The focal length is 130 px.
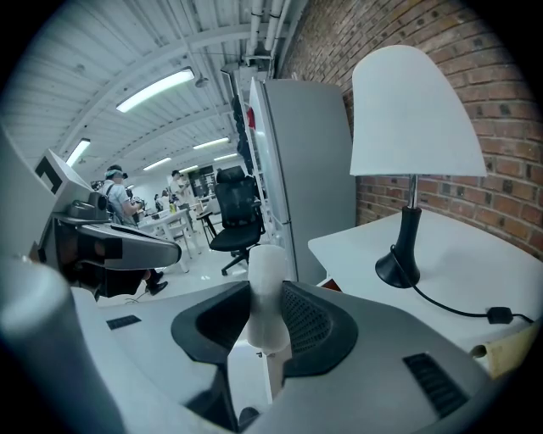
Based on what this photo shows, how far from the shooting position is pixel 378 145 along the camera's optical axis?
10.9 cm

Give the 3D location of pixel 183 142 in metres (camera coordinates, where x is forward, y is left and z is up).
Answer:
(3.244, 2.727, 2.378)

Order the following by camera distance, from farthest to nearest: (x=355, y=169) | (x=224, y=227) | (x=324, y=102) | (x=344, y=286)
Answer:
(x=224, y=227) > (x=324, y=102) > (x=344, y=286) > (x=355, y=169)

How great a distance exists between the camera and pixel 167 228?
1.310m

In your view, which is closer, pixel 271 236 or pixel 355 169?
pixel 355 169

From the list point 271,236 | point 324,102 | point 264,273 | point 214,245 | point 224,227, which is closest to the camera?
point 264,273

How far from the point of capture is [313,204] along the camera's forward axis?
0.736 meters

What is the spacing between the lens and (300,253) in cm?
81.9

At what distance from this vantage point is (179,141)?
313.1 centimetres

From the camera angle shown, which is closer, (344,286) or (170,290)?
(344,286)

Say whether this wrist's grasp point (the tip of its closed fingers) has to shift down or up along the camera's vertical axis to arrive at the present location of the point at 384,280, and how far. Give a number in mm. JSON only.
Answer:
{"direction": "down", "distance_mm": 66}

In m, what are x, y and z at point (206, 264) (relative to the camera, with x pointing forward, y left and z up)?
(1.631, 0.893, -0.652)

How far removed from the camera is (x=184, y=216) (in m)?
1.698

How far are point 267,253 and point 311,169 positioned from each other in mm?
685

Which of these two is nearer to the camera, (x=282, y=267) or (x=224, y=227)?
(x=282, y=267)

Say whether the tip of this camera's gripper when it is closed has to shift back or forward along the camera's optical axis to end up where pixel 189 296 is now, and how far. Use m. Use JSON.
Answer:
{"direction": "back", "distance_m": 0.041}

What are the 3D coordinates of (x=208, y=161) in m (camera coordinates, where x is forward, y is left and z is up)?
(3.545, 1.916, 1.754)

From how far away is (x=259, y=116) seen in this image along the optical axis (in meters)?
0.592

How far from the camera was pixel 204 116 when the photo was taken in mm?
2252

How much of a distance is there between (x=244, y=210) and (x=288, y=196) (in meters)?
0.912

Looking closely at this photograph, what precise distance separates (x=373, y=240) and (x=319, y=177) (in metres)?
0.486

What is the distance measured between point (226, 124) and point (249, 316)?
4215mm

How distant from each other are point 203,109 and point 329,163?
125.44 inches

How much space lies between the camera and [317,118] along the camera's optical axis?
1.949 feet

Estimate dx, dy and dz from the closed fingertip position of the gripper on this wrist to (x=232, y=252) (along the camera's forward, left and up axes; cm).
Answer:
(159.5, 52.4, -41.5)

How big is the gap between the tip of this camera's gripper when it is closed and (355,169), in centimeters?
19.0

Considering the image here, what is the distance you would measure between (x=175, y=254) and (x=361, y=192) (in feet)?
3.350
